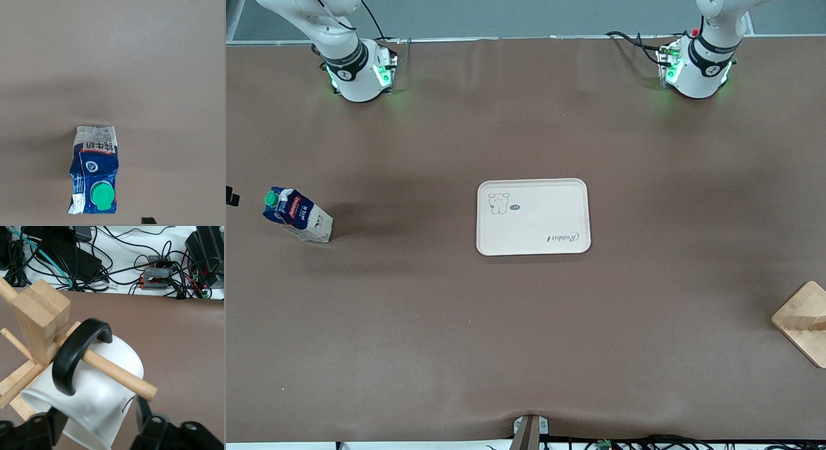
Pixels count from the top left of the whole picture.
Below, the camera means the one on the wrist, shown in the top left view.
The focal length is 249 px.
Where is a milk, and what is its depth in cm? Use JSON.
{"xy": [94, 178], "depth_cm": 33.0}
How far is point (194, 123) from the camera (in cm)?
49.6
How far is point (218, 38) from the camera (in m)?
0.447
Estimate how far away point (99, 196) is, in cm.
32.6
